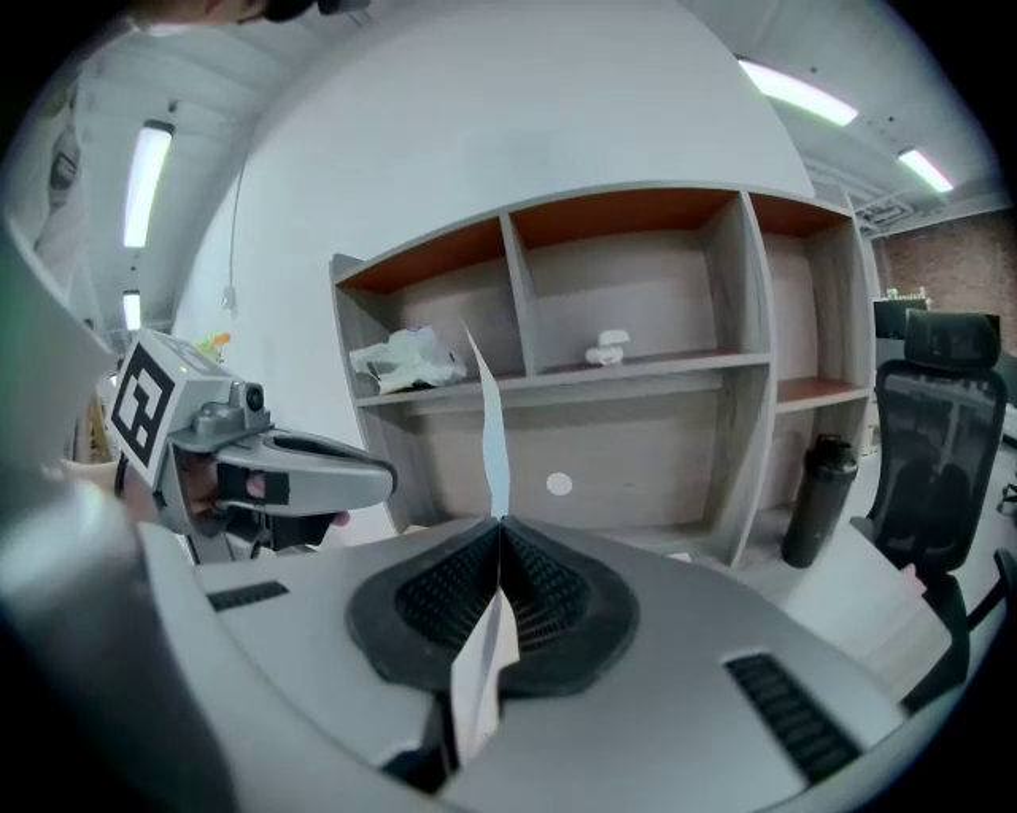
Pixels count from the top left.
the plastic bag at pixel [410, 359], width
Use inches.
~3.4 in
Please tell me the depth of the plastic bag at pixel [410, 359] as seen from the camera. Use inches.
~12.9 in
